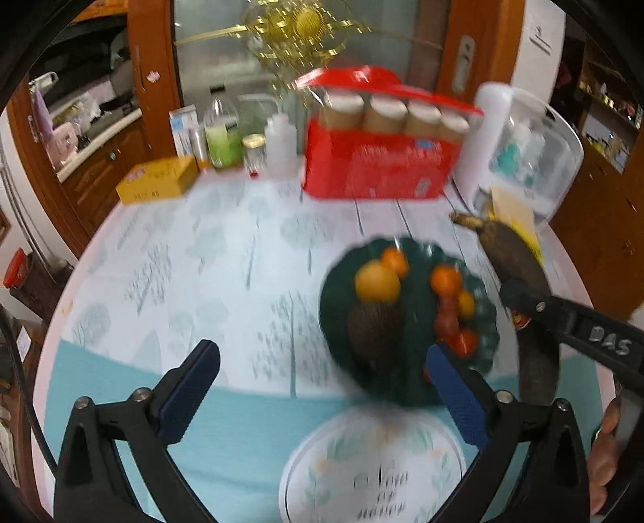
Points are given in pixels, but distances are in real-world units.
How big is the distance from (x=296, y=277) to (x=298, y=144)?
283mm

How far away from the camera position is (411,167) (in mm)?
377

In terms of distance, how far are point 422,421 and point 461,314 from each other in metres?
0.143

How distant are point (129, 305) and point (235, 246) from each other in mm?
190

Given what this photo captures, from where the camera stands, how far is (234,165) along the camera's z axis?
1.552ft

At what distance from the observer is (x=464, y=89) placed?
15.23 inches

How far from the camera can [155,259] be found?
33.2 cm

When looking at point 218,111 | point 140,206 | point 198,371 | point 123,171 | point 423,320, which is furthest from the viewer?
point 123,171

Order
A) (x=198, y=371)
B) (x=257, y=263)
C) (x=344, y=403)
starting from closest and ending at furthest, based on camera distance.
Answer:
(x=198, y=371) → (x=344, y=403) → (x=257, y=263)

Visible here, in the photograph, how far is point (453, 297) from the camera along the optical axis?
0.281m

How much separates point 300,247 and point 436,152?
280mm

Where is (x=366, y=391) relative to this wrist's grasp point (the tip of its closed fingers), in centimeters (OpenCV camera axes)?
(4.5, 8.1, 8.8)

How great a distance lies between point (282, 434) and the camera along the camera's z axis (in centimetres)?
21.0

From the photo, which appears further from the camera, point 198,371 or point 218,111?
point 218,111

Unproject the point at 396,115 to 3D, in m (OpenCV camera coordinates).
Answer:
(0.111, -0.229, 0.297)

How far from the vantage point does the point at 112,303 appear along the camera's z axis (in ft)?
0.909

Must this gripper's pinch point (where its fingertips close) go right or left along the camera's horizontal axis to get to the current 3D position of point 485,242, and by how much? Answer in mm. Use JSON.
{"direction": "right", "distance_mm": 111}

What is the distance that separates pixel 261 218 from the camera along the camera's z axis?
0.396m

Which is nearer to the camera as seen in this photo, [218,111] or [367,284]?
[367,284]

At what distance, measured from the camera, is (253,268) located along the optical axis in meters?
0.333

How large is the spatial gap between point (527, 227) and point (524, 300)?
0.362m

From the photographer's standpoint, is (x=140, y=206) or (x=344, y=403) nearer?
(x=344, y=403)

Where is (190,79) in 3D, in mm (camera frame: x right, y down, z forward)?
(-300, -449, 381)

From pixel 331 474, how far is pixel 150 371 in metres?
0.236

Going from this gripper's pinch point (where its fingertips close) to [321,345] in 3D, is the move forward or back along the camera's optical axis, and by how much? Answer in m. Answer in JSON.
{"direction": "forward", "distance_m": 0.142}

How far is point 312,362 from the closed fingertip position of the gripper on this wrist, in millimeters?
145

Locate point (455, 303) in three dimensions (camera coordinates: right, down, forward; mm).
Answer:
(169, 39, 275)
